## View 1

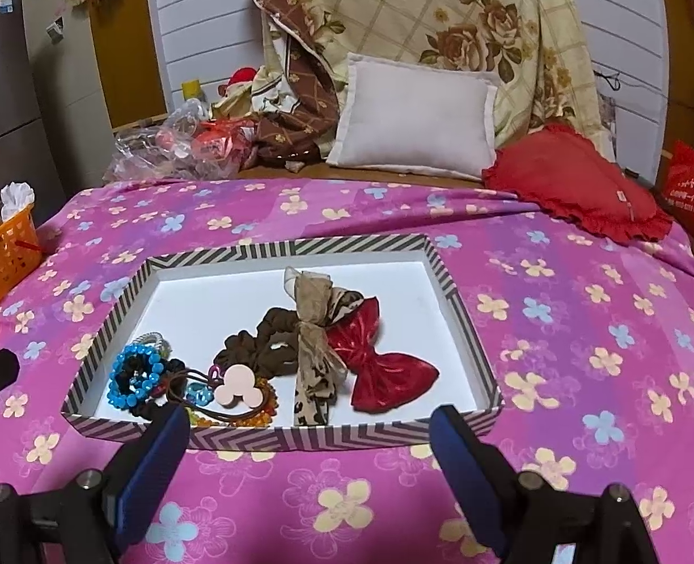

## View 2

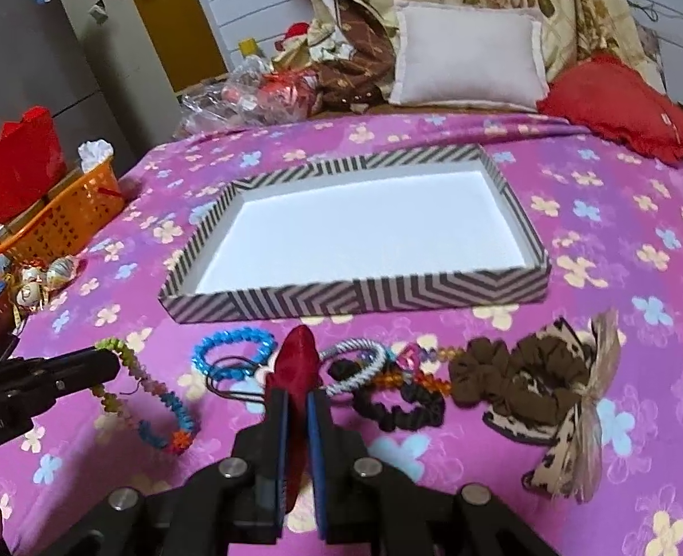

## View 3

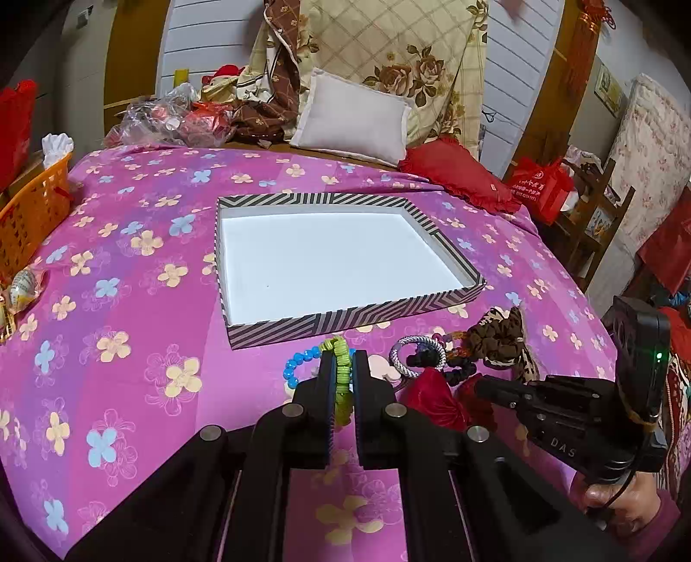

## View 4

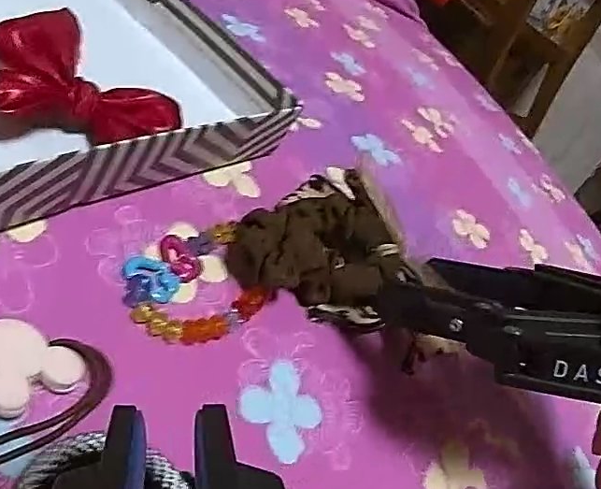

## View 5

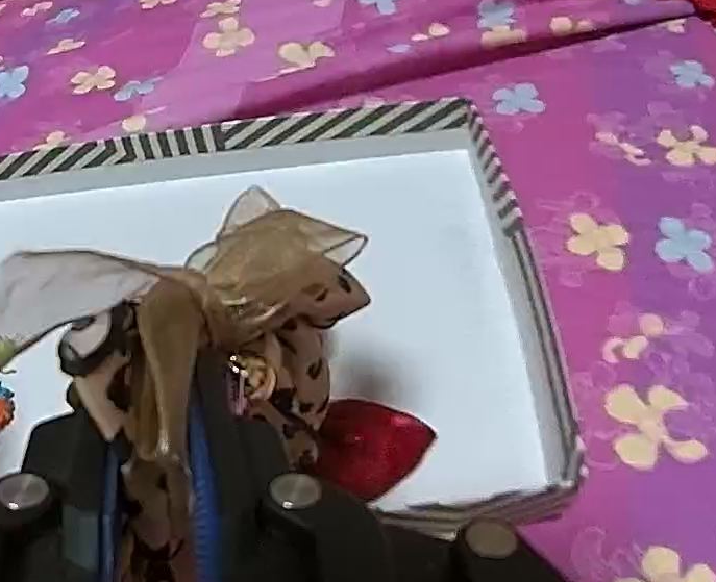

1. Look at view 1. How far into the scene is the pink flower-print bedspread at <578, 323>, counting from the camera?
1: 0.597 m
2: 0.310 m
2
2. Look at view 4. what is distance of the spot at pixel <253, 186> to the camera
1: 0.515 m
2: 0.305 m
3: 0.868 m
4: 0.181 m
2
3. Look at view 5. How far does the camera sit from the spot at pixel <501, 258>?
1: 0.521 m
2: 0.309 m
2
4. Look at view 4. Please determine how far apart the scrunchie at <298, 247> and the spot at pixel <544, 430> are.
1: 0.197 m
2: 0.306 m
1
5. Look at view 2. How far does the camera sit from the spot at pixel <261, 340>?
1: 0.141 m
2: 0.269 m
2
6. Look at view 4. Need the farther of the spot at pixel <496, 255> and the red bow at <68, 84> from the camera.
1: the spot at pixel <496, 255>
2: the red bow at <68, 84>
1
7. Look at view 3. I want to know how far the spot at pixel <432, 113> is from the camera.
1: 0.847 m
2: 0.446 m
1
